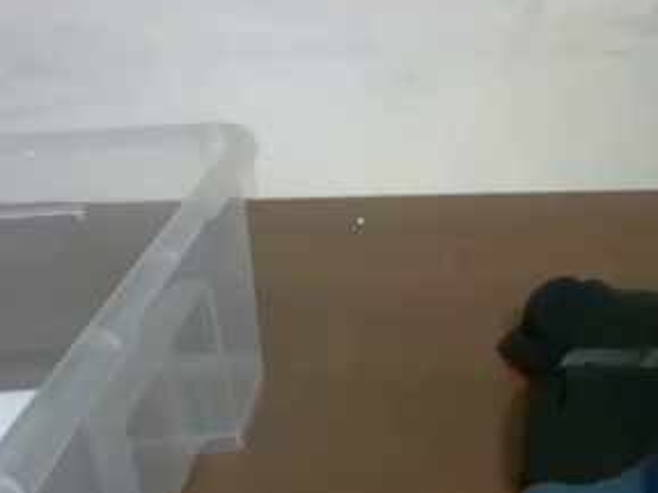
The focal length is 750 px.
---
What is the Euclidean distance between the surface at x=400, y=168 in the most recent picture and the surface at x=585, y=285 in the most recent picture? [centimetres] 25.1 cm
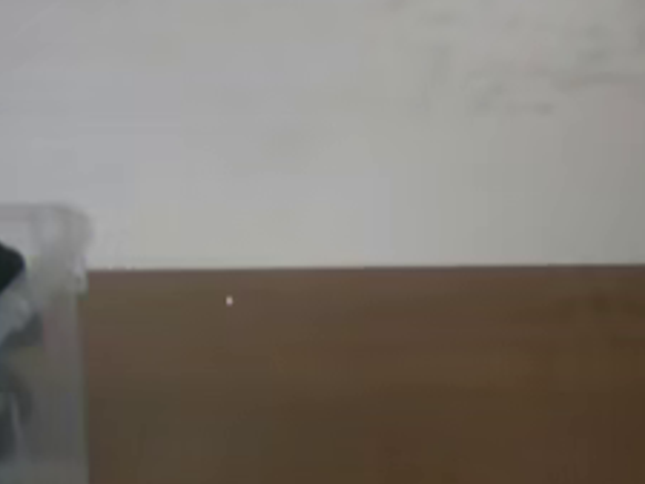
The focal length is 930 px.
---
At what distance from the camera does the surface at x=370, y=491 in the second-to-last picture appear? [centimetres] 33.8 cm
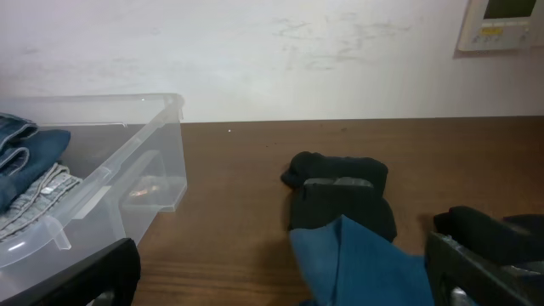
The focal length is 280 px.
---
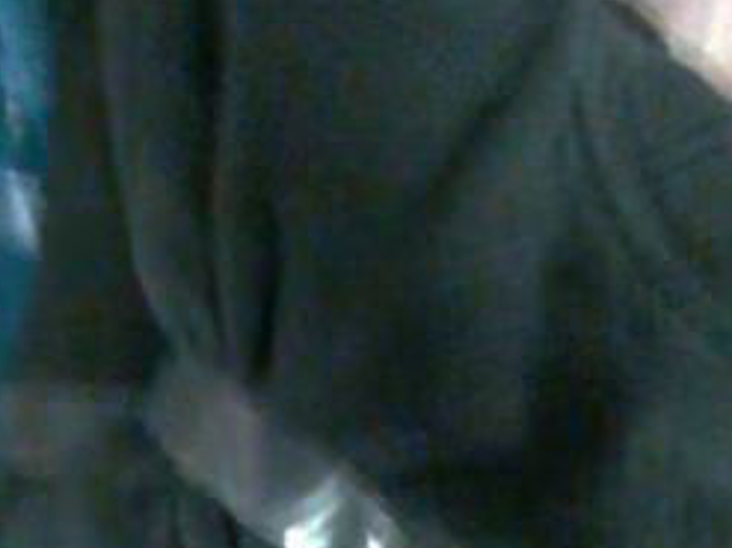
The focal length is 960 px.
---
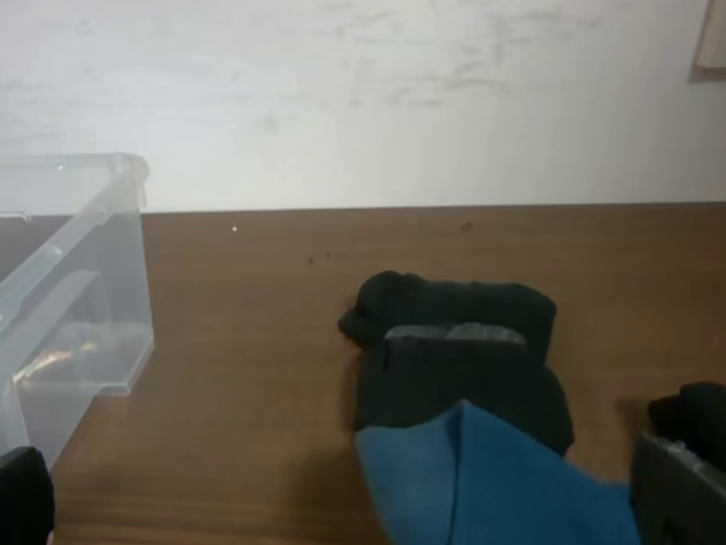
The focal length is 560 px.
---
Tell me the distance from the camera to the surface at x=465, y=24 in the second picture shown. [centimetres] 57.6 cm
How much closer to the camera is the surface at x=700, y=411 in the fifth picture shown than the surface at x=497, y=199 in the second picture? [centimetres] 32.8 cm
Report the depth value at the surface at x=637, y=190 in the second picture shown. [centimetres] 61.3 cm
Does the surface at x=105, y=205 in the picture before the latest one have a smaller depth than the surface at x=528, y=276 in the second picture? yes
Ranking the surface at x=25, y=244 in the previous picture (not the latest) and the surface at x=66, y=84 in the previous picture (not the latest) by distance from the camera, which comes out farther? the surface at x=25, y=244 in the previous picture (not the latest)
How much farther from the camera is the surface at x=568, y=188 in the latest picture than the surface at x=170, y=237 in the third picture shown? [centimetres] 29.2 cm
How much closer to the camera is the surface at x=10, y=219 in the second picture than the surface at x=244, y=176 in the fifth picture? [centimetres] 19.9 cm
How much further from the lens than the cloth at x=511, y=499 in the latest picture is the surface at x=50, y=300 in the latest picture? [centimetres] 5.1 cm
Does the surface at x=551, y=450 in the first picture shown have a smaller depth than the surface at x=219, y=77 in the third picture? yes
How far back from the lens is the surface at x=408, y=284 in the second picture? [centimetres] 62.9 cm
